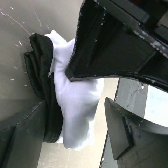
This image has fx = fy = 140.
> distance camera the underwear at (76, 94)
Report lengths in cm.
12.4 cm
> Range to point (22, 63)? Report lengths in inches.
5.2 in
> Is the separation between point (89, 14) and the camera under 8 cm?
no
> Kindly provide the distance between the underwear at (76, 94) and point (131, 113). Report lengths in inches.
1.9 in
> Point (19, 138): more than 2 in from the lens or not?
yes
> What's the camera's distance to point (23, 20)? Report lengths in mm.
134 mm
